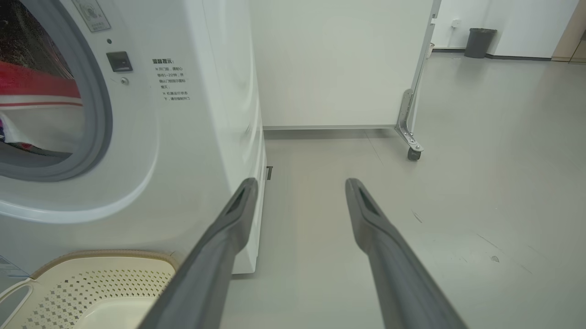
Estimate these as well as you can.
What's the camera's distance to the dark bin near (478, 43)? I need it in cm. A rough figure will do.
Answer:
about 215cm
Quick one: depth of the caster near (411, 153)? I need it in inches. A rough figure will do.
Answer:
about 34in
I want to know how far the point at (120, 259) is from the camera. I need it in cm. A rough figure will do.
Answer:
about 41cm
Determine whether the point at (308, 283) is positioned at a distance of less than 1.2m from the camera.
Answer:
yes
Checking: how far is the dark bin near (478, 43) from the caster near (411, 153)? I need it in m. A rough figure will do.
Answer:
about 2.28m
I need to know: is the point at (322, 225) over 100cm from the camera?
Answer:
no
